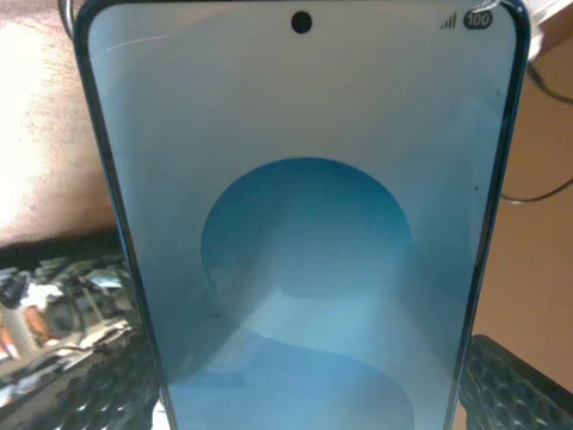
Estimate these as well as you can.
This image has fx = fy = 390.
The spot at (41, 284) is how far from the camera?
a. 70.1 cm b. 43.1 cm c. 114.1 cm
b
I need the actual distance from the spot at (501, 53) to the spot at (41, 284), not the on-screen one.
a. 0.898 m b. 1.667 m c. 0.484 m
c
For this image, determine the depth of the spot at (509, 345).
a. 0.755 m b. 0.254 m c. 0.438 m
a
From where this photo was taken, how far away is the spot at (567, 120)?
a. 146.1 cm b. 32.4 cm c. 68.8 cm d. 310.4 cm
c
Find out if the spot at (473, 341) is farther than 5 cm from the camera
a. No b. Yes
b
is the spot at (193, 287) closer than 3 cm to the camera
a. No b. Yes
a
